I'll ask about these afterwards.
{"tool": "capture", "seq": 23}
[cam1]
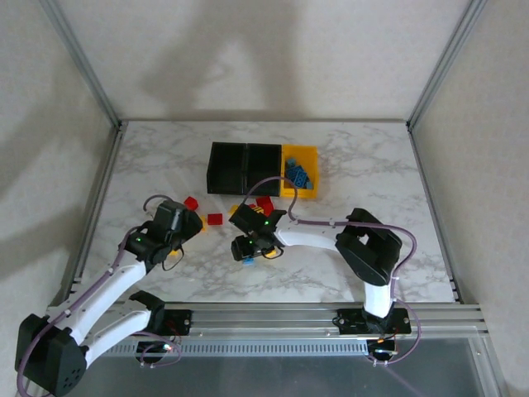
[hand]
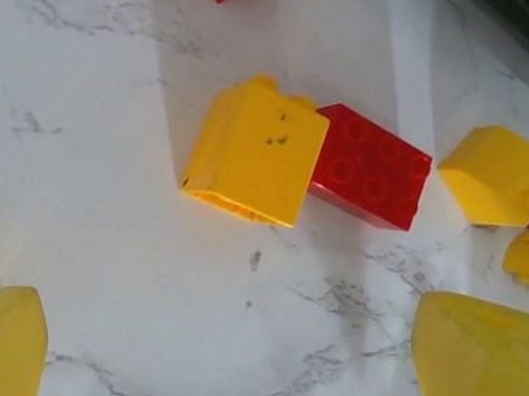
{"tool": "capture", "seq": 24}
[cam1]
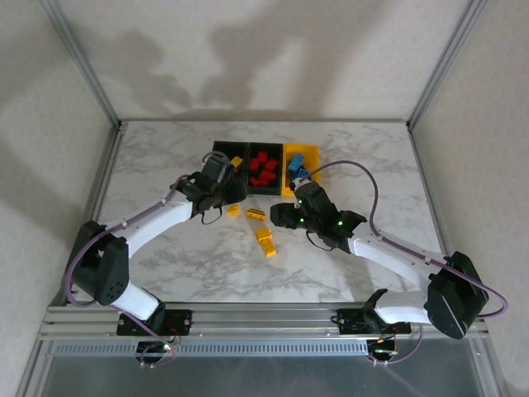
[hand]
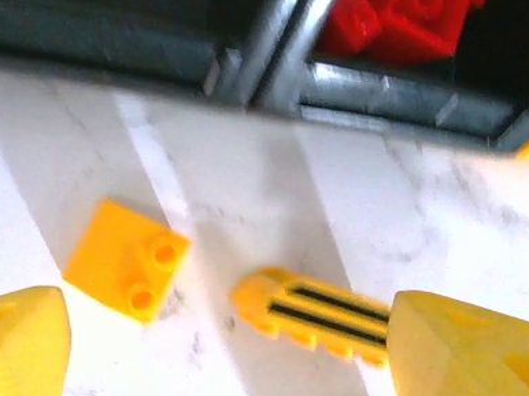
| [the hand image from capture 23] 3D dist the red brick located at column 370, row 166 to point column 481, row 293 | 0.10 meters. |
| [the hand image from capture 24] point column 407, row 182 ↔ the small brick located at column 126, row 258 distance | 0.13 meters. |
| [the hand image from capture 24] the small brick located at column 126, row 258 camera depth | 0.18 meters. |
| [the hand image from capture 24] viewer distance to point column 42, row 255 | 0.19 meters. |
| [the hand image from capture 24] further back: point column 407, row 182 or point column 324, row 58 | Point column 407, row 182. |
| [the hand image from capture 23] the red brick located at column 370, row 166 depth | 0.20 meters. |
